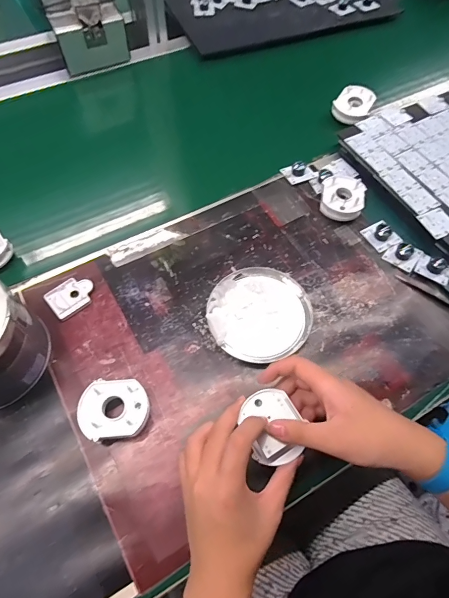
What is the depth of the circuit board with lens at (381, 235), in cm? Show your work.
Edges: (359, 232), (402, 241)
True size ≈ 6.3 cm
Apparent size = √((402 − 359)² + (241 − 232)²) = 44 px
Focal length ≈ 370 px
Depth = focal length × true size / apparent size = 370 × 6.3 / 44 = 53.0 cm
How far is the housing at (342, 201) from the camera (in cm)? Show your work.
Edges: (320, 198), (365, 198)
True size ≈ 6.6 cm
Apparent size = 365 − 320 = 45 px
Depth = focal length × true size / apparent size = 370 × 6.6 / 45 = 54.3 cm
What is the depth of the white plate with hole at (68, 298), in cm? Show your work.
Edges: (51, 309), (92, 282)
True size ≈ 6.4 cm
Apparent size = √((92 − 51)² + (309 − 282)²) = 49 px
Depth = focal length × true size / apparent size = 370 × 6.4 / 49 = 48.3 cm
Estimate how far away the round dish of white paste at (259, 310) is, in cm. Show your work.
Edges: (205, 316), (313, 316)
True size ≈ 13.5 cm
Apparent size = 313 − 205 = 108 px
Depth = focal length × true size / apparent size = 370 × 13.5 / 108 = 46.2 cm
